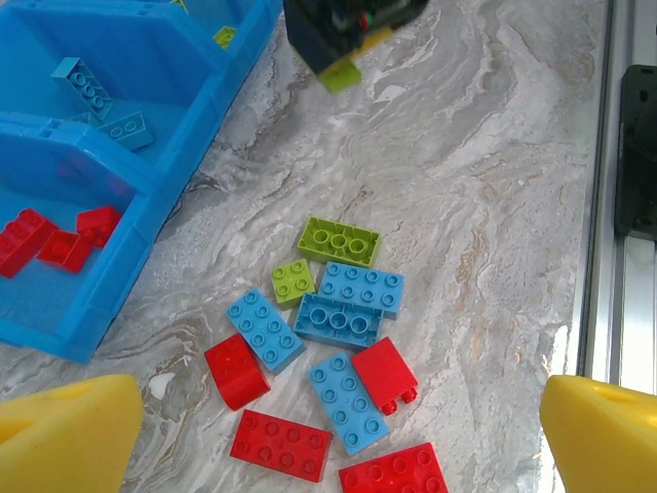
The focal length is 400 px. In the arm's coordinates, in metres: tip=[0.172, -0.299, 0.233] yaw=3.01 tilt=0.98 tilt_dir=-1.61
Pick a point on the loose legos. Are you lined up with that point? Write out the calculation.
Loose legos: pixel (344, 324)
Where the gripper would land if it went straight down: (383, 452)
Error right in the image ≈ -0.023 m
Error up in the image ≈ 0.087 m
Image right, in the arm's axes = (cos(yaw), sin(yaw)) = (cos(3.01), sin(3.01)) = (-0.991, 0.131)
Image up, in the arm's axes = (-sin(yaw), cos(yaw)) = (-0.131, -0.991)
Move = error right * image right + error up * image up = -0.023 * (-0.991, 0.131) + 0.087 * (-0.131, -0.991) = (0.011, -0.089) m
Target = tip + move = (0.172, -0.299) + (0.011, -0.089) = (0.183, -0.388) m
Length of the move = sqrt(0.011^2 + (-0.089)^2) = 0.090 m
Lined up (within 0.02 m)? 0.090 >= 0.02, so no
